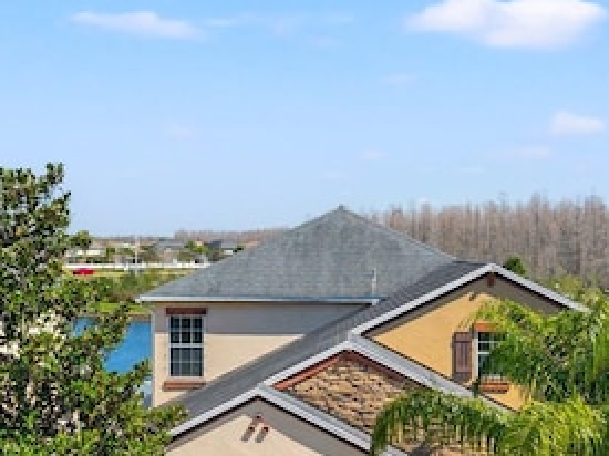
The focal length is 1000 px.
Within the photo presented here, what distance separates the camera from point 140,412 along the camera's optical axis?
14.1m

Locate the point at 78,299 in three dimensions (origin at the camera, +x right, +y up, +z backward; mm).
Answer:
(-3176, -1017, -14009)

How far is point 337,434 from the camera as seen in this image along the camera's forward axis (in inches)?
627

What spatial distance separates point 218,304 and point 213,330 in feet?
2.52

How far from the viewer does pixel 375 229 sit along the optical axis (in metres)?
28.8

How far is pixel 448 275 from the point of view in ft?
74.0

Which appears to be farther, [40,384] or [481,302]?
[481,302]

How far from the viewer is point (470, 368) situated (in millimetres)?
21309

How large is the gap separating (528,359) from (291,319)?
13386 millimetres

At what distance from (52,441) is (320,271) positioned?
14836 millimetres

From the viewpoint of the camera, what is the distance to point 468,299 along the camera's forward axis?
21.1 metres

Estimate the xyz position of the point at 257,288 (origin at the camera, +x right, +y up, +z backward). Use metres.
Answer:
(-1.24, -1.63, -26.59)

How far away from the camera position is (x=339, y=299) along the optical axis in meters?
26.2

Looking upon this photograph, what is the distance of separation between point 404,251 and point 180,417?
13.7 m

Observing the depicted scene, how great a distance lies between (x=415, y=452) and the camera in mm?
17035

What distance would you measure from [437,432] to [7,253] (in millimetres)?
6994

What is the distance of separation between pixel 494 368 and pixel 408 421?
1.45 meters

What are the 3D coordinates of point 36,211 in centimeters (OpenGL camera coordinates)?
(-374, 22, -1395)

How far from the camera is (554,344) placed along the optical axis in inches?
547
